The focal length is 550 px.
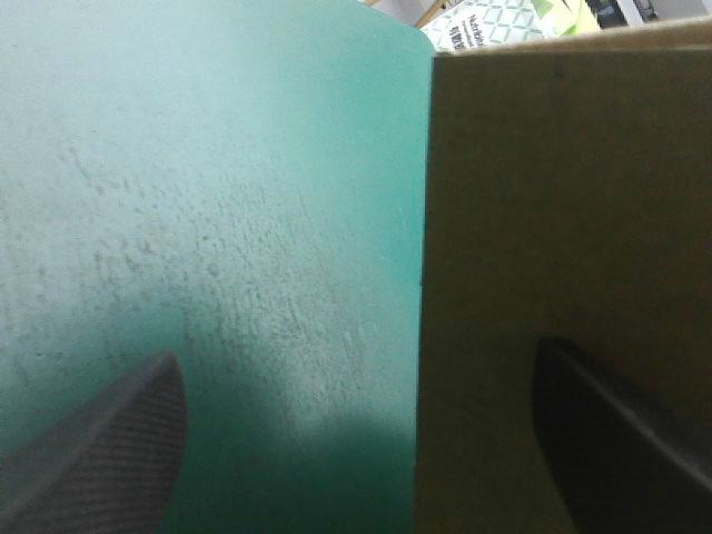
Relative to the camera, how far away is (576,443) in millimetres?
99

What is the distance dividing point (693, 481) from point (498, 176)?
0.209 feet

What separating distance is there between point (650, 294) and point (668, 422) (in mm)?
27

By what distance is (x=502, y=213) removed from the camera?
0.377 ft

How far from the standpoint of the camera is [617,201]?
3.98 inches

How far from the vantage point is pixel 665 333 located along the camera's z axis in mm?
101

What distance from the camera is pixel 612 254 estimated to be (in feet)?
0.340

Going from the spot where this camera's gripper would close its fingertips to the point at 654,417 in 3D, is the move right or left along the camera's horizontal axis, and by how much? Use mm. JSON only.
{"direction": "right", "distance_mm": 44}

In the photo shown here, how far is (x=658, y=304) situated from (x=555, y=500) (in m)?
0.052

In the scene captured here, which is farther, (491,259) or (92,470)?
(491,259)

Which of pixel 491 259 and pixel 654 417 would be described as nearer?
pixel 654 417

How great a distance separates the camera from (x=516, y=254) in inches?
4.54

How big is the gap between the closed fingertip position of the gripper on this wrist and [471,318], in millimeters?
30

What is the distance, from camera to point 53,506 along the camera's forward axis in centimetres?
7.1

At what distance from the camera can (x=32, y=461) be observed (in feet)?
0.252

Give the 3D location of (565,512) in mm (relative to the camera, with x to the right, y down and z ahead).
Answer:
(47, 60, 122)

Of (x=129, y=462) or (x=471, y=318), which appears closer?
(x=129, y=462)

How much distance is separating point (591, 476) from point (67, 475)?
0.269 feet

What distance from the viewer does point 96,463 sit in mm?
83

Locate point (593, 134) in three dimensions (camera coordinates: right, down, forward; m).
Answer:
(0.044, -0.019, 0.101)

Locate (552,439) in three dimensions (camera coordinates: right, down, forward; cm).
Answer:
(4.0, 4.0, 10.9)

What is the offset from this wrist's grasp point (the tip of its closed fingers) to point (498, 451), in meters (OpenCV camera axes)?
(0.033, 0.018, 0.010)

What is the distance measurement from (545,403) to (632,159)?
50mm

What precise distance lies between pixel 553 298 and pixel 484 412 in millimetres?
35
